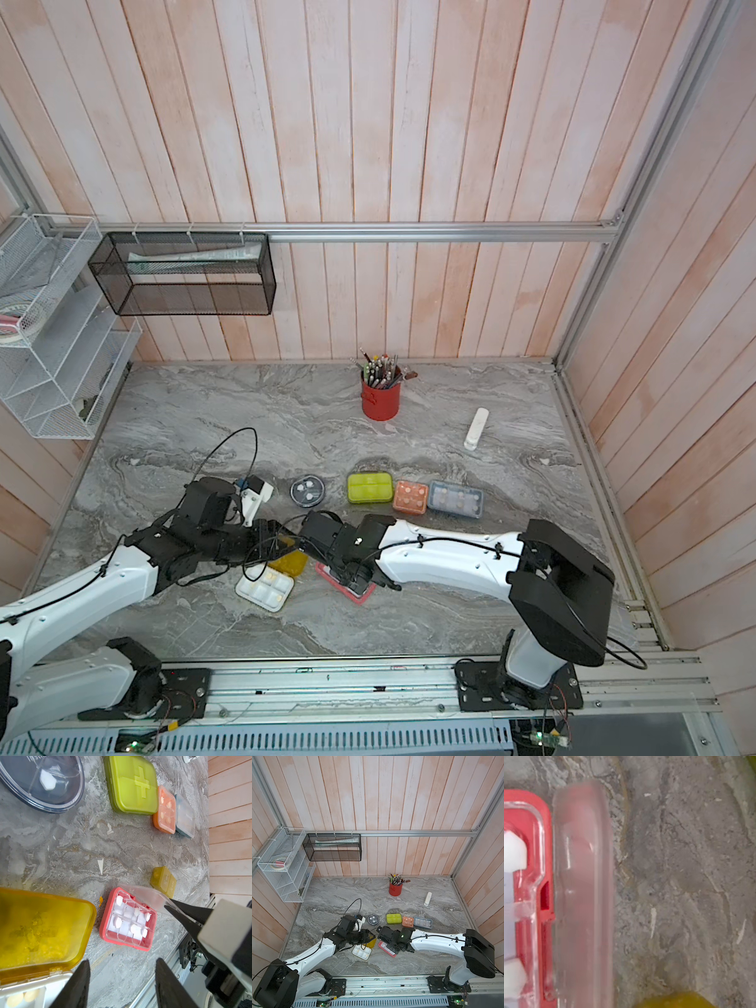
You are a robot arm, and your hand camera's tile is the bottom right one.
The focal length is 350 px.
Identify the one closer to the camera: the point at x=692, y=812 or the point at x=511, y=912.
a) the point at x=692, y=812 b) the point at x=511, y=912

b

Identify the one closer to the camera: the point at x=549, y=828 or the point at x=643, y=814.
a) the point at x=549, y=828 b) the point at x=643, y=814

a

Identify the one closer to the camera: the point at x=680, y=882 or the point at x=530, y=766.
a) the point at x=530, y=766 b) the point at x=680, y=882

a

Quick one: depth of the point at x=720, y=978?
a) 30.2cm b) 18.9cm c) 7.4cm d) 11.8cm

b

